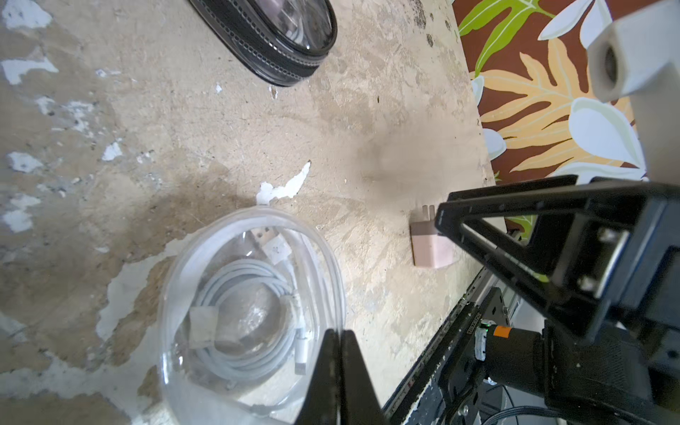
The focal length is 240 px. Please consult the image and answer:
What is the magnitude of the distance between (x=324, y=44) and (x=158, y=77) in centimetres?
10.3

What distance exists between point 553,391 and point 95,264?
1.211 ft

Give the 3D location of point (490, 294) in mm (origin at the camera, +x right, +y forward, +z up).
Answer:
(222, 347, -115)

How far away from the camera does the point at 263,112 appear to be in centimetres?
16.4

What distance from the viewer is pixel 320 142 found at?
19.3cm

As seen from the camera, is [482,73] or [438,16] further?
[482,73]

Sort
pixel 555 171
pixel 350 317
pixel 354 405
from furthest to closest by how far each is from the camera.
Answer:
pixel 555 171
pixel 350 317
pixel 354 405

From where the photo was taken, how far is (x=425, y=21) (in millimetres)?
352

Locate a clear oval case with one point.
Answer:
(250, 294)

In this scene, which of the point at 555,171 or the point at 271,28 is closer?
the point at 271,28

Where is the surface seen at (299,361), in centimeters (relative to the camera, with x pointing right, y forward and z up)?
(-2.3, 14.1, -8.4)

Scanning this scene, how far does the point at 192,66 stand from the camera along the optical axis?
13.9cm

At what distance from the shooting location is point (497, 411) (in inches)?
12.43

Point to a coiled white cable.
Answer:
(243, 331)

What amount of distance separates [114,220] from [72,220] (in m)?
0.01

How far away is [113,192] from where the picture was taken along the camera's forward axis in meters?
0.11

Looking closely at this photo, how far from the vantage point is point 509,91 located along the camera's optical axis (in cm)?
46.5

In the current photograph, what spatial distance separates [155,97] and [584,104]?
0.59 meters

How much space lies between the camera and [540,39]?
0.42m
